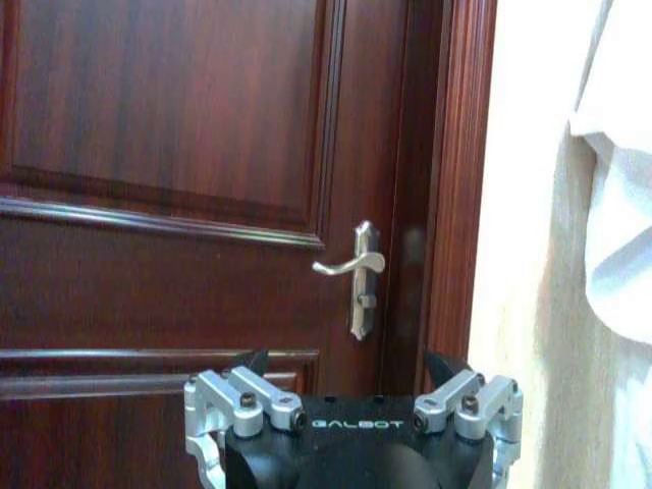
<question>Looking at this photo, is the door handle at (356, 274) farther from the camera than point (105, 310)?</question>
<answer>Yep.</answer>
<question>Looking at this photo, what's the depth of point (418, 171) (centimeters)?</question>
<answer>~50.6 centimeters.</answer>
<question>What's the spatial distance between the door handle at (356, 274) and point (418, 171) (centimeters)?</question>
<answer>~15.4 centimeters.</answer>
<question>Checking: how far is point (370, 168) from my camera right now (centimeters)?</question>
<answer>~54.3 centimeters.</answer>
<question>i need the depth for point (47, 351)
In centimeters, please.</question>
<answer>~40.1 centimeters.</answer>
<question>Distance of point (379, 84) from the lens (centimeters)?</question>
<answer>~54.1 centimeters.</answer>
